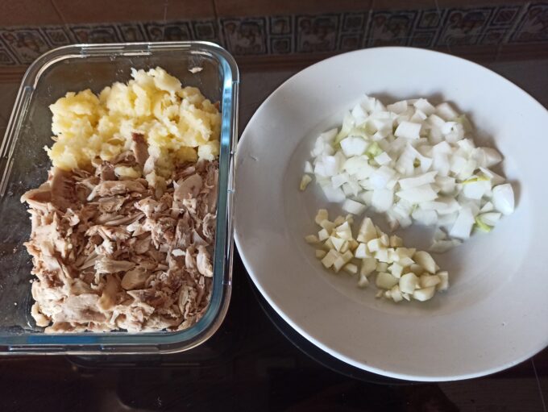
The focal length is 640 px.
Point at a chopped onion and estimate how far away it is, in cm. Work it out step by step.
Location: (411, 168)
Opposite edges: (316, 139), (512, 197)
Size in the image = √((512 − 316)² + (197 − 139)²) = 204 px
Real size ≈ 15.2 cm
Depth = focal length × real size / size in the image = 640 × 15.2 / 204 = 47.7 cm
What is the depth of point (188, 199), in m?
0.45
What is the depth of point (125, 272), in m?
0.43
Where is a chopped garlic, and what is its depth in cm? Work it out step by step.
Location: (377, 259)
Opposite edges: (305, 236), (445, 289)
Size in the image = √((445 − 305)² + (289 − 236)²) = 150 px
Real size ≈ 10.5 cm
Depth = focal length × real size / size in the image = 640 × 10.5 / 150 = 44.8 cm
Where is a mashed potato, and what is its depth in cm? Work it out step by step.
Location: (136, 112)
Opposite edges: (52, 128), (220, 117)
Size in the image = √((220 − 52)² + (128 − 117)²) = 168 px
Real size ≈ 12.4 cm
Depth = focal length × real size / size in the image = 640 × 12.4 / 168 = 47.2 cm
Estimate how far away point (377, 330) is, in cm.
42.6
